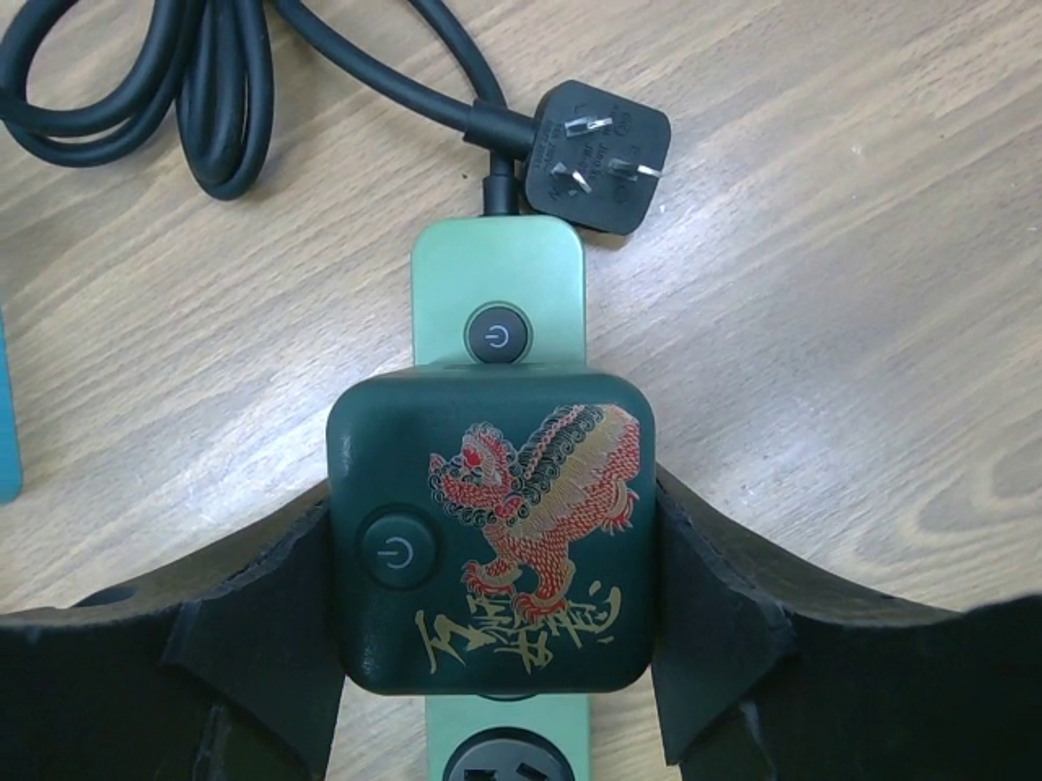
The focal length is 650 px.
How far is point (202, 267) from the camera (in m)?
0.20
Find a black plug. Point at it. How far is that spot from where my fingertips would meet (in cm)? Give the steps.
Where the fingertips would meet: pixel (501, 478), depth ≈ 14.9 cm
Black plug: pixel (595, 147), depth ≈ 16.7 cm
Forward = object depth − fingertip depth = 16.7 − 14.9 = 1.8 cm
Right of the fingertips ≈ 2.4 cm
Down from the fingertips ≈ -8.4 cm
Straight-line distance = √(forward² + right² + down²) = √(1.8² + 2.4² + (-8.4)²) = 8.9 cm
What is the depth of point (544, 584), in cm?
11.0
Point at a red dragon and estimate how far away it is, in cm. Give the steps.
Position in the image: (538, 497)
Opposite edges: (530, 436), (566, 608)
Size in pixels = √((566 − 530)² + (608 − 436)²) = 176 px
True size ≈ 3.0 cm
Depth = focal length × true size / size in pixels = 650 × 3.0 / 176 = 11.1 cm
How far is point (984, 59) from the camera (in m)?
0.18
